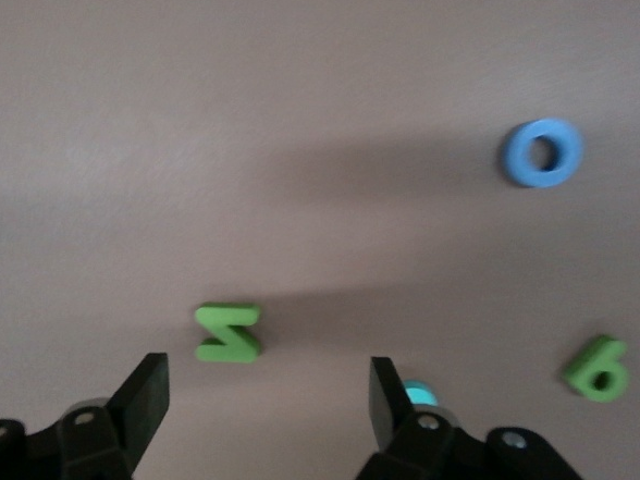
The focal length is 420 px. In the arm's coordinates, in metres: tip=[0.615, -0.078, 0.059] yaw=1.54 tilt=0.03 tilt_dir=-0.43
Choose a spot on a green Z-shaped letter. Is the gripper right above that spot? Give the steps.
Green Z-shaped letter: at (229, 333)
Going straight down, the gripper lands at: (277, 326)
Error right in the picture ≈ -0.025 m
Error up in the picture ≈ -0.001 m
Picture right, in the arm's axes = (cos(yaw), sin(yaw)) = (cos(1.54), sin(1.54)) = (0.031, 1.000)
Picture up, in the arm's axes = (-sin(yaw), cos(yaw)) = (-1.000, 0.031)
Move = error right * picture right + error up * picture up = -0.025 * (0.031, 1.000) + (-0.001) * (-1.000, 0.031) = (0.000, -0.025) m
Goal = tip + move = (0.615, -0.078) + (0.000, -0.025) = (0.615, -0.103) m
Length of the move = sqrt(0.000^2 + (-0.025)^2) = 0.025 m
Lined up (within 0.02 m)? 0.025 >= 0.02, so no
